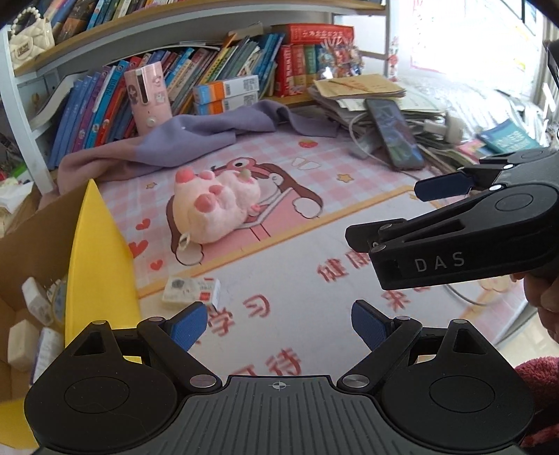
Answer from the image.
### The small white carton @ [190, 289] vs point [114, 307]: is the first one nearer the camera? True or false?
false

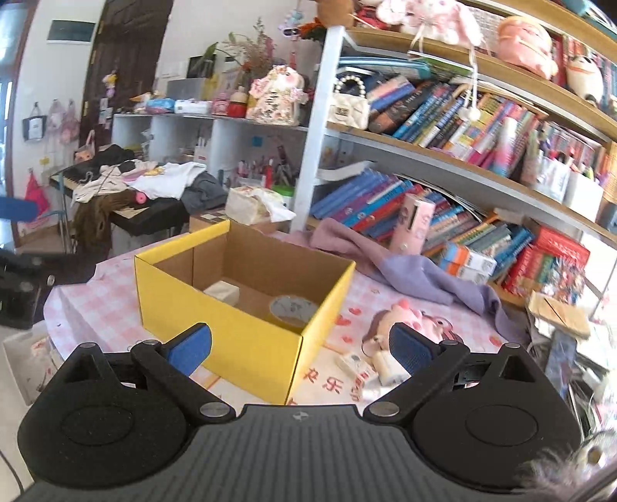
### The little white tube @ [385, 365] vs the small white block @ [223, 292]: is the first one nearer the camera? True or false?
true

